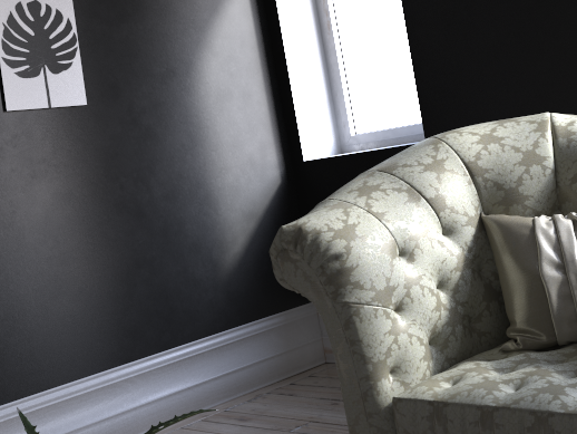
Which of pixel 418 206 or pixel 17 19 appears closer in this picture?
pixel 418 206

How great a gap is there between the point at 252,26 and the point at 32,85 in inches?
54.5

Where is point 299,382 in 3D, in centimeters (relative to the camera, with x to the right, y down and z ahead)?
(5, 83, 502)

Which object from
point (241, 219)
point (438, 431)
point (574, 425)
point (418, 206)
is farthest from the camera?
point (241, 219)

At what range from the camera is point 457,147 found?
3.34 metres

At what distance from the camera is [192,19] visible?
16.2 feet

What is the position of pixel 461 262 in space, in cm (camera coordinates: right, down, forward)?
(55, 14, 318)

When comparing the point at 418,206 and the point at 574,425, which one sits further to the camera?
the point at 418,206

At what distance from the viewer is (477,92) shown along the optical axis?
441cm

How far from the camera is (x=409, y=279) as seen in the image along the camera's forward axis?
3.03 meters

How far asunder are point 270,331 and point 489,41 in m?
1.85

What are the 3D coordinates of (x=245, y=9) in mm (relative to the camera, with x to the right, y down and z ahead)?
(-227, -1098, 5177)

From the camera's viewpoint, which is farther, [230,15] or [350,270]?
[230,15]

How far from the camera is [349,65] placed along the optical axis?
17.6 feet

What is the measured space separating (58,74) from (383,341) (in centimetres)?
219

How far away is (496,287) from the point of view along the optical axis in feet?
10.7

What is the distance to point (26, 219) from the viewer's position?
423 centimetres

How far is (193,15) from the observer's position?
194 inches

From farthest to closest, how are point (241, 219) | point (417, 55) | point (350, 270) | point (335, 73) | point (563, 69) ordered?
1. point (335, 73)
2. point (241, 219)
3. point (417, 55)
4. point (563, 69)
5. point (350, 270)

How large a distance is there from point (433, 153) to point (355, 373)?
842 mm

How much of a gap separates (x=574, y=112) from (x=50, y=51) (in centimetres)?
227

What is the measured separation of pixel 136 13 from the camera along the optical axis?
4.69 m

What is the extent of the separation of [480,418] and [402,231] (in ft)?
2.22
